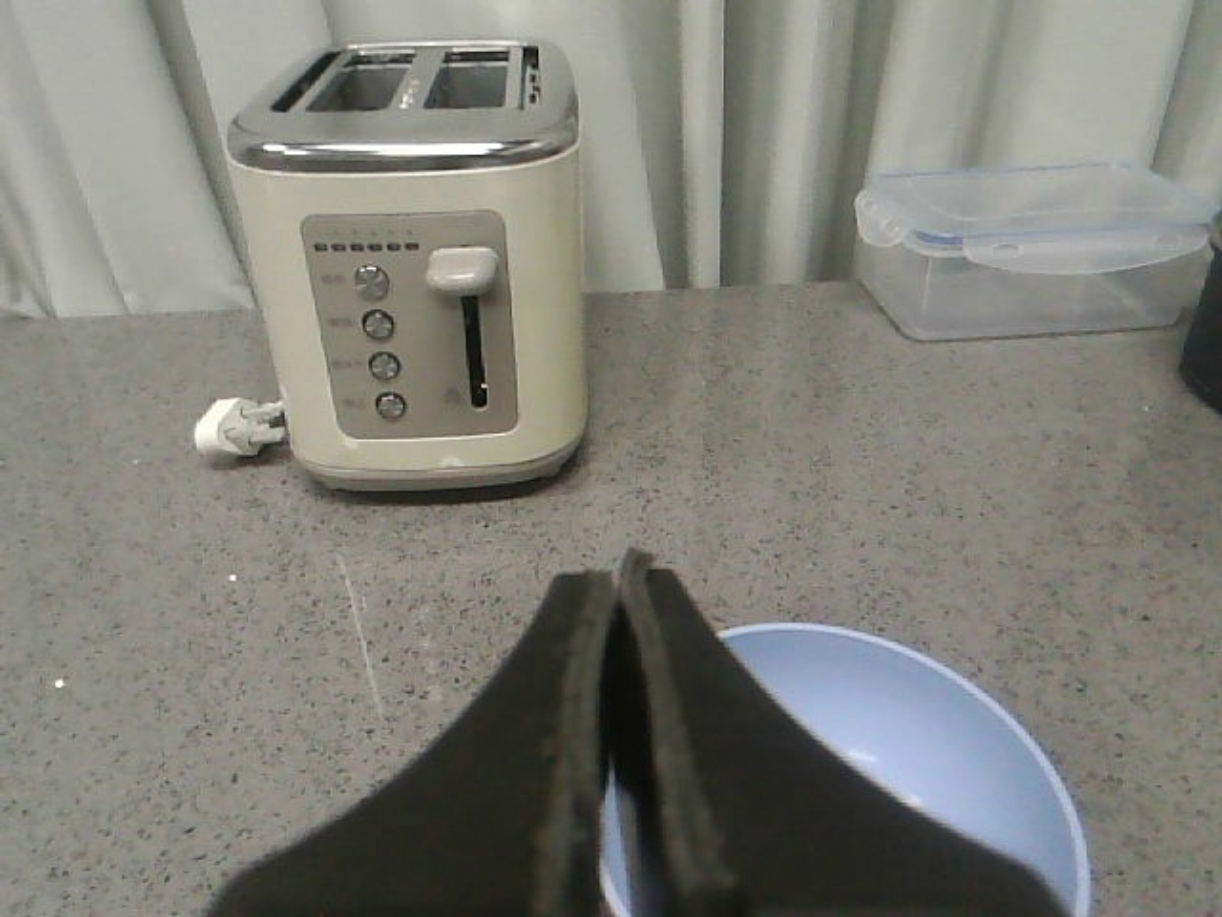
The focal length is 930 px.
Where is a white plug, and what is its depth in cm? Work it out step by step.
Pixel: (235, 428)
Opposite edges: (238, 397), (241, 453)
Span in pixels = √((241 - 238)² + (453 - 397)²) = 56 px
Actual span ≈ 2.9 cm
Distance = focal length × actual span / span in pixels = 930 × 2.9 / 56 = 48.2 cm
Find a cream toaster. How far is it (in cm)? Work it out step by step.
Pixel: (405, 172)
Opposite edges: (251, 271), (581, 260)
Span in pixels = √((581 - 251)² + (271 - 260)²) = 330 px
Actual span ≈ 14.3 cm
Distance = focal length × actual span / span in pixels = 930 × 14.3 / 330 = 40.3 cm
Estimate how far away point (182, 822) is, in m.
0.321
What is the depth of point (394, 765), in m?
0.345
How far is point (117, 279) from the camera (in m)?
0.652
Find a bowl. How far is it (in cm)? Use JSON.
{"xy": [888, 707], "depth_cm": 31.3}
